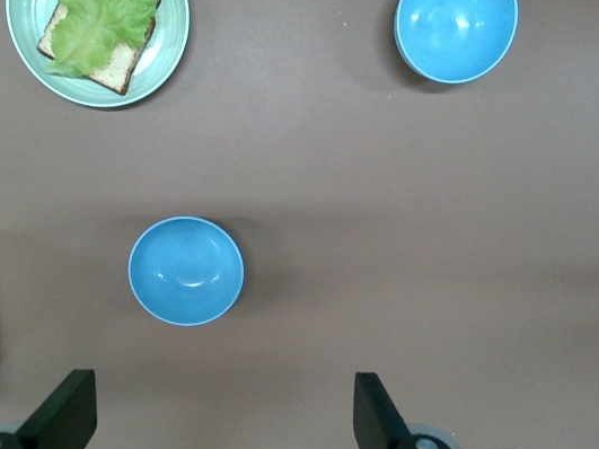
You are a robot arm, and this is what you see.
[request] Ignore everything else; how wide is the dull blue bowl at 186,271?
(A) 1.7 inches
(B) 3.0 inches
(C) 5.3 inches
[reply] (C) 5.3 inches
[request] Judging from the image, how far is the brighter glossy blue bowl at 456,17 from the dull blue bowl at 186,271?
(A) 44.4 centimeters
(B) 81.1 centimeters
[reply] (A) 44.4 centimeters
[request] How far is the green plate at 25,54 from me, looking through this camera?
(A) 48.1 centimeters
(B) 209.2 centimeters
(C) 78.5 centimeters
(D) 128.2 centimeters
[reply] (A) 48.1 centimeters
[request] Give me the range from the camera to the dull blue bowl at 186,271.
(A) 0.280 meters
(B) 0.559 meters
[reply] (B) 0.559 meters
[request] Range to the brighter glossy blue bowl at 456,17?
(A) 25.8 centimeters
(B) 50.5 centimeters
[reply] (B) 50.5 centimeters
